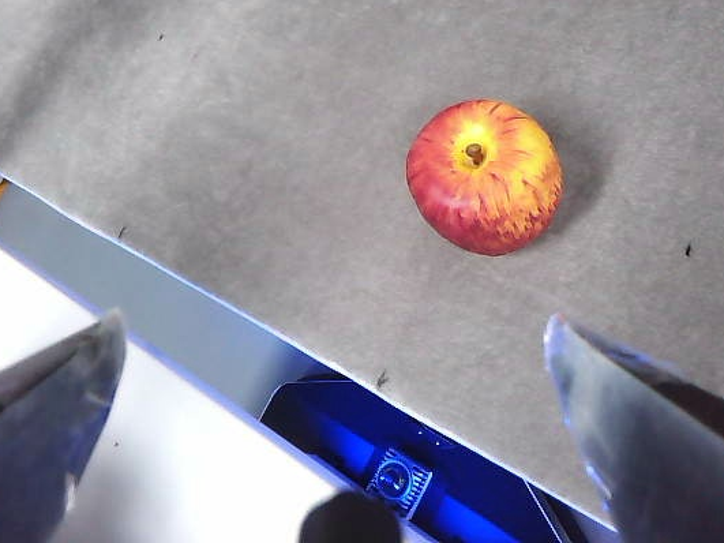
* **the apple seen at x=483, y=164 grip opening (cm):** 7.4
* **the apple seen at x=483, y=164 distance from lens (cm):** 27.8
